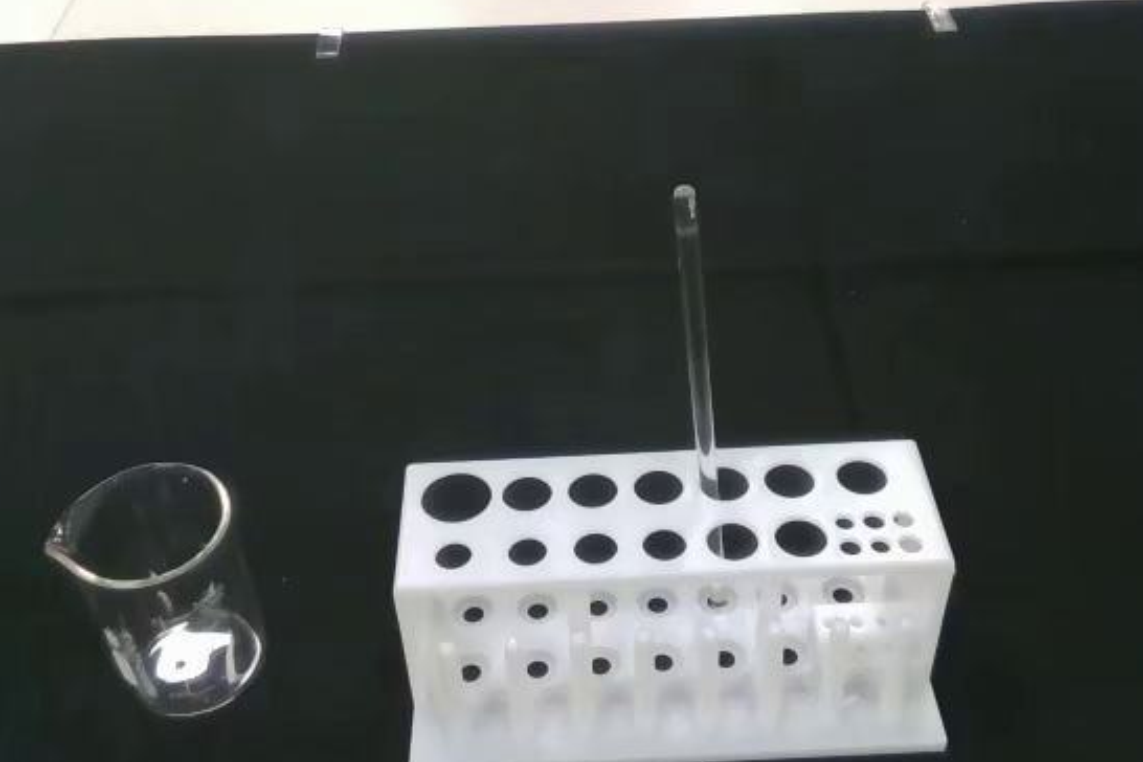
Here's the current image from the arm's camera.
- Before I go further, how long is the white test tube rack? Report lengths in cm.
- Approximately 22.8 cm.
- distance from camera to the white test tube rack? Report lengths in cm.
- Around 55.0 cm.
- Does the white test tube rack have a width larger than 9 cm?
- yep
